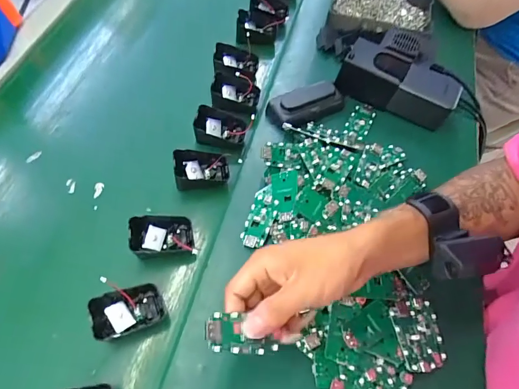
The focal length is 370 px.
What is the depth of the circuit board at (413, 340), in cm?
37.1
